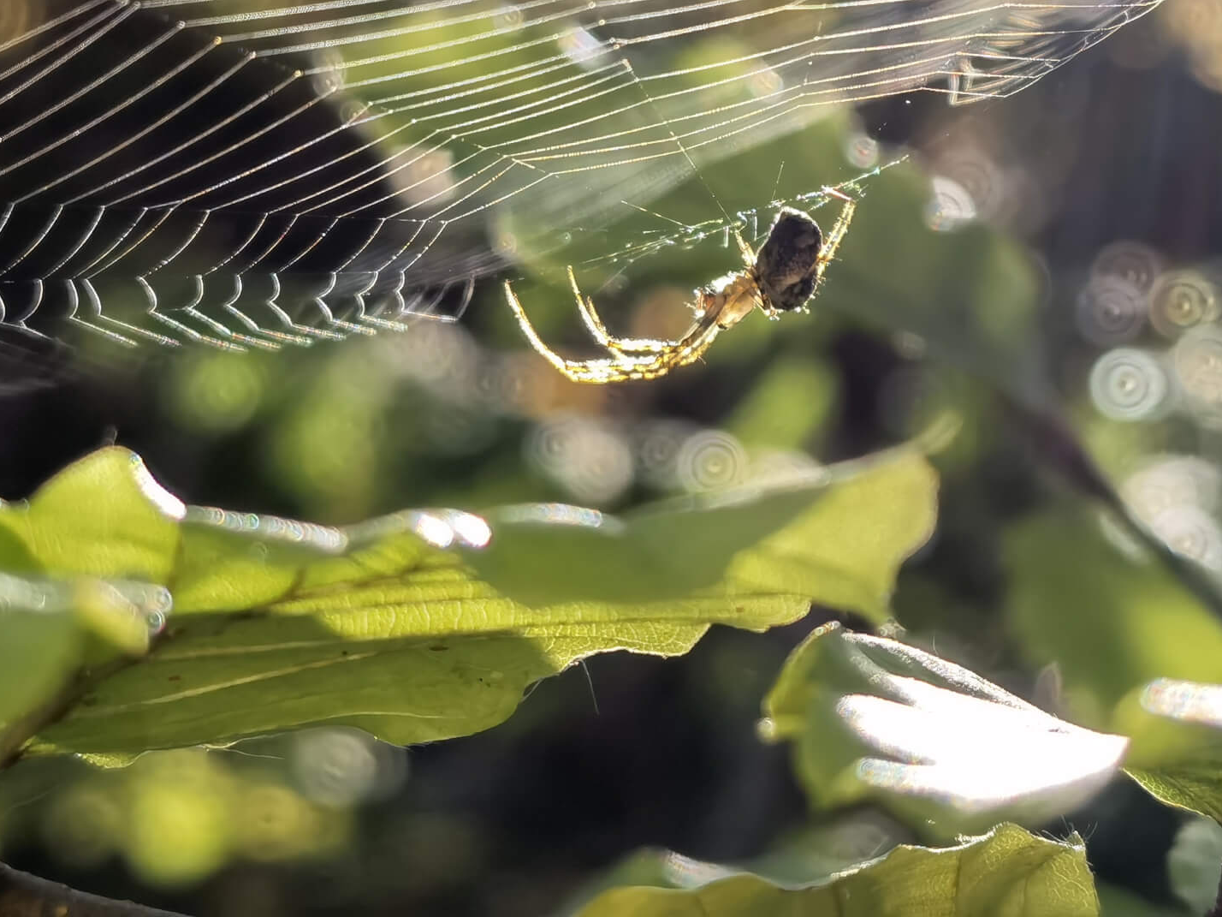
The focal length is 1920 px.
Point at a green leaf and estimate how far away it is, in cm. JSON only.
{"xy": [927, 738], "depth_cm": 12.8}
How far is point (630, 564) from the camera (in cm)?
12.3
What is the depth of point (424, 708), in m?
0.139
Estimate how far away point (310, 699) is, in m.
0.138
